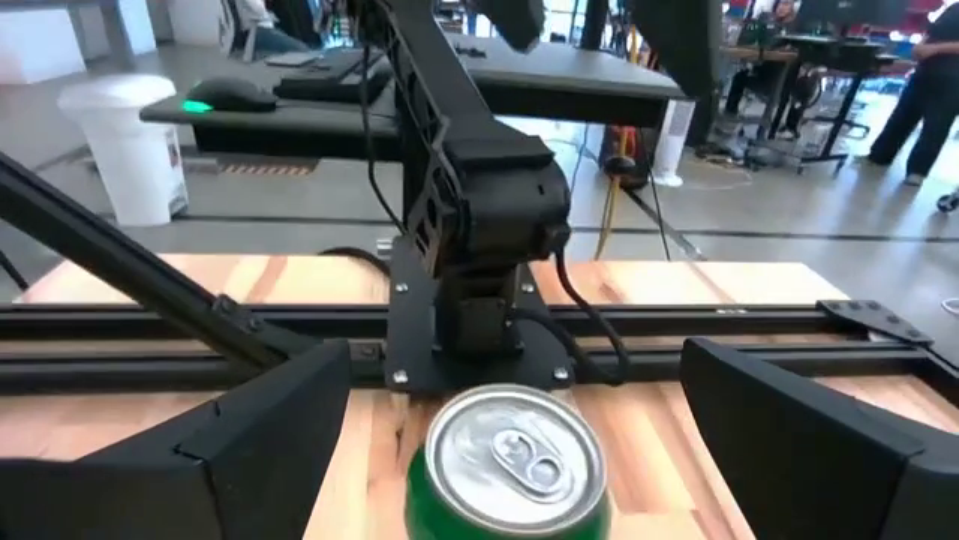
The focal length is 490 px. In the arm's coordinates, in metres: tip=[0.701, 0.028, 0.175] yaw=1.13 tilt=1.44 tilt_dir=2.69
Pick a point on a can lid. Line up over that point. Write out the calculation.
Can lid: pixel (514, 456)
Spot straight below the gripper: (499, 501)
Gap right in the picture: about 0.006 m
Gap up in the picture: about 0.014 m
Picture right, in the arm's axes = (cos(yaw), sin(yaw)) = (cos(1.13), sin(1.13)) = (0.427, 0.904)
Picture up, in the arm's axes = (-sin(yaw), cos(yaw)) = (-0.904, 0.427)
Move = gap right * picture right + gap up * picture up = 0.006 * (0.427, 0.904) + 0.014 * (-0.904, 0.427) = (-0.010, 0.011) m
Target = tip + move = (0.701, 0.028) + (-0.010, 0.011) = (0.691, 0.039) m
Length of the move = sqrt((-0.010)^2 + 0.011^2) = 0.015 m
Lined up already (within 0.02 m)? 0.015 < 0.02, so yes
